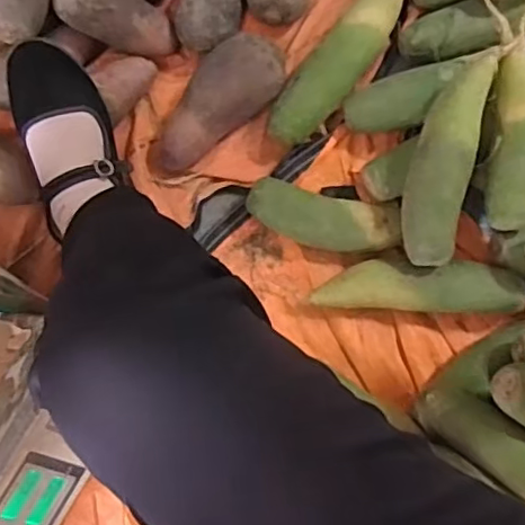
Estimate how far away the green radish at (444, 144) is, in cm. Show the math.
Edge pixels: (485, 51), (434, 266)
Real size ≈ 21.6 cm
Apparent size = √((485 − 434)² + (266 − 51)²) = 221 px
Focal length ≈ 650 px
Distance = focal length × real size / apparent size = 650 × 21.6 / 221 = 63.5 cm
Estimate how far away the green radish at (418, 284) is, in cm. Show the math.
Edge pixels: (311, 293), (524, 296)
Real size ≈ 22.5 cm
Apparent size = √((524 − 311)² + (296 − 293)²) = 213 px
Distance = focal length × real size / apparent size = 650 × 22.5 / 213 = 68.7 cm
